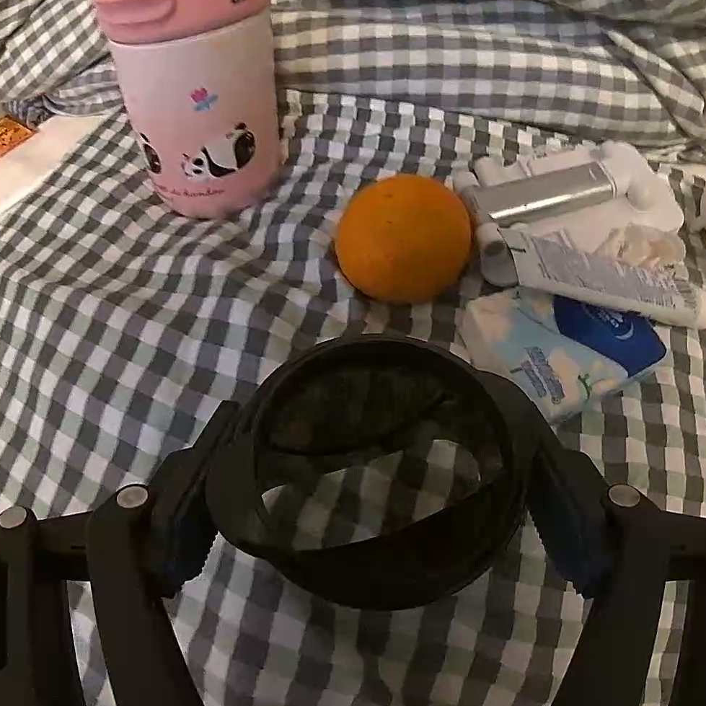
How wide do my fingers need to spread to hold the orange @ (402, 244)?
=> About 5.4 cm.
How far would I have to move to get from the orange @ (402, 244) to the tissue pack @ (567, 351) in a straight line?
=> Estimated: 7.2 cm.
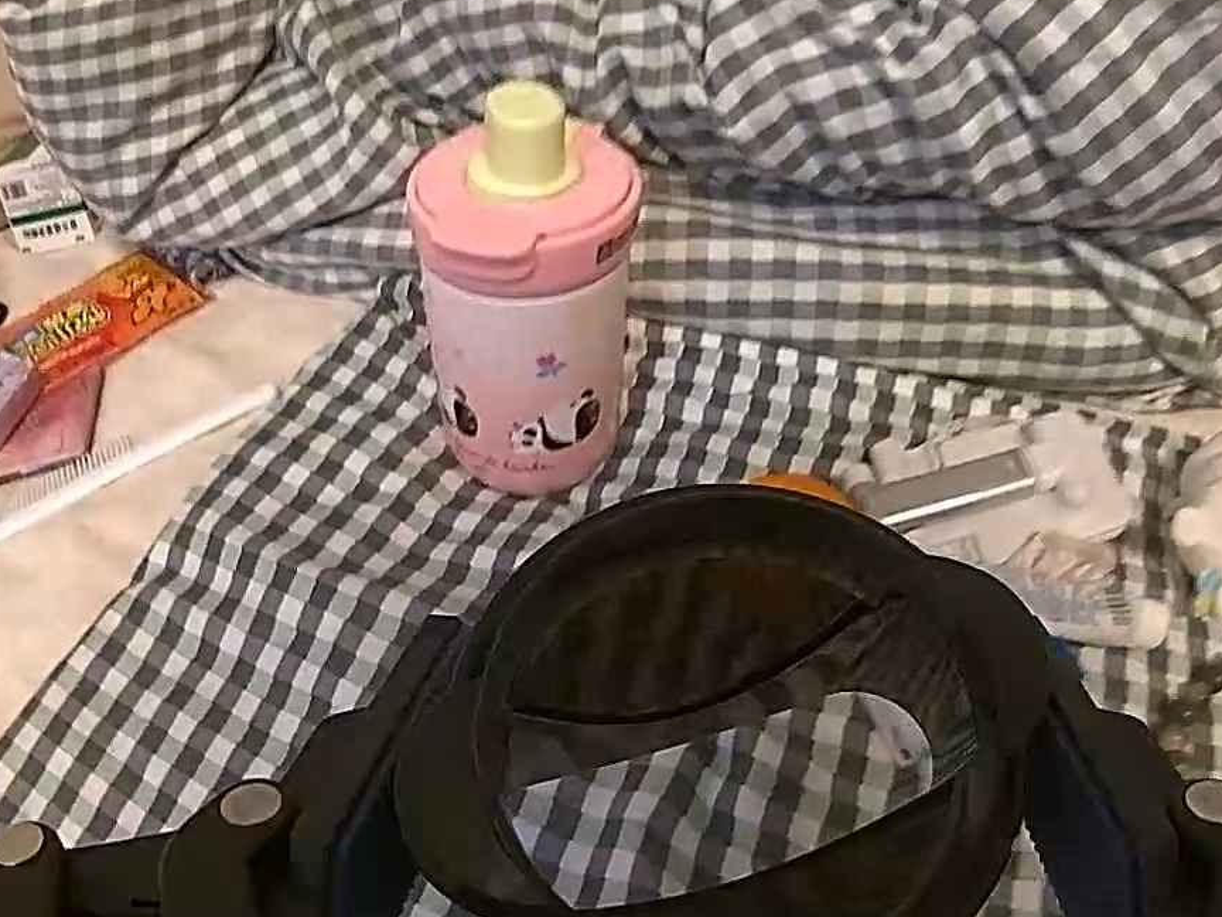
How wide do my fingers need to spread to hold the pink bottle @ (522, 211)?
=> About 7.3 cm.
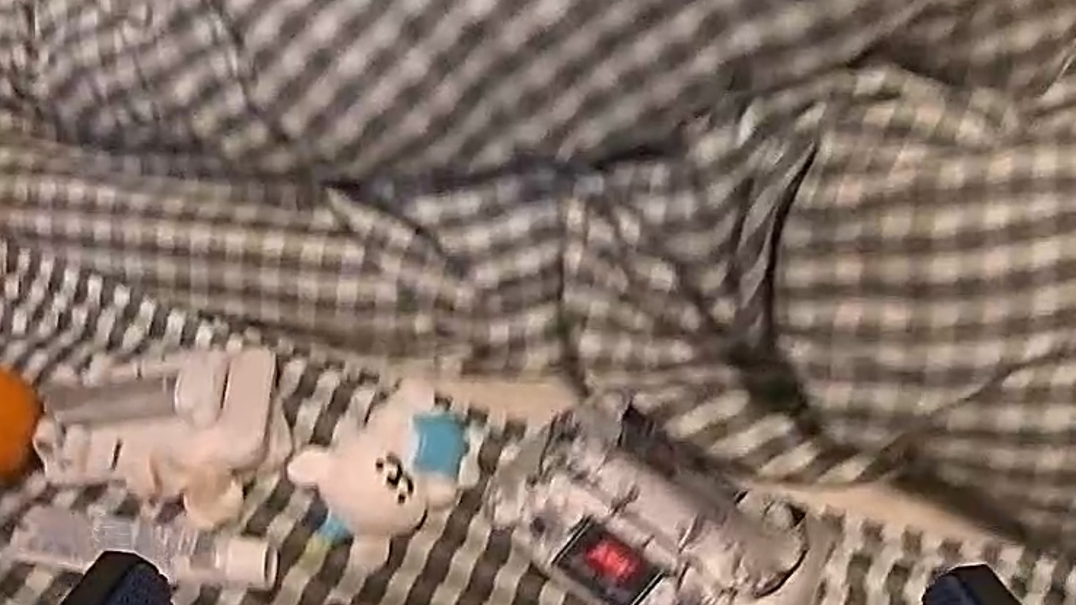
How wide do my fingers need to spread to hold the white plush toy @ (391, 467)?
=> About 6.3 cm.
